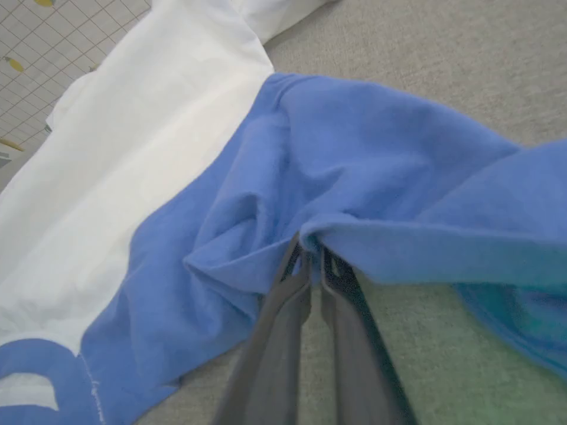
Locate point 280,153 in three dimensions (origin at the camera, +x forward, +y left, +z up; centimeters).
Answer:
(12.7, 0.1, 2.6)

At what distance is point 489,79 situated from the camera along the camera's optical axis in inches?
4.27

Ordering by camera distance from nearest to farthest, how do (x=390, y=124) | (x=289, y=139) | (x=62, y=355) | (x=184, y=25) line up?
(x=390, y=124) < (x=289, y=139) < (x=62, y=355) < (x=184, y=25)

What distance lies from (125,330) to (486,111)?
0.173m

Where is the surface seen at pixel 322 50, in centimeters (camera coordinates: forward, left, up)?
(16.9, -2.3, 9.6)

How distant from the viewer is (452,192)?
0.080 metres

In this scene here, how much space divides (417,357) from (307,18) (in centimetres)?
21.2

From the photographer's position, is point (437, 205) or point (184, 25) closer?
point (437, 205)

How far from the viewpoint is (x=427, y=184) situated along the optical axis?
96mm

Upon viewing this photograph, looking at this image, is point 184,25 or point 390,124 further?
point 184,25

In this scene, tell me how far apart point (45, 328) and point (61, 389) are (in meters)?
0.041

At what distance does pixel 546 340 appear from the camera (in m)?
0.070

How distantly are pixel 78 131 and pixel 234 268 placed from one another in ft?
0.512

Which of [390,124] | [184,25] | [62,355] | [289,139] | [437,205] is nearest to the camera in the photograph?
[437,205]

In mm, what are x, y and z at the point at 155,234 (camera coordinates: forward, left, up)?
(126, 53, -9)

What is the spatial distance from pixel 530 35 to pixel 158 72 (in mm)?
197

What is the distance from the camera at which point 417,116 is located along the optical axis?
0.328 ft

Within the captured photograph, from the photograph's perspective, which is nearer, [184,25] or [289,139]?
[289,139]

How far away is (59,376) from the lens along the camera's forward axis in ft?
0.473

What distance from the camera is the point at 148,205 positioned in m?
0.172

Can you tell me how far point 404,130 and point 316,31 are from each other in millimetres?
120

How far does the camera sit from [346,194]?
0.097 meters

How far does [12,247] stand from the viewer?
19.9 centimetres
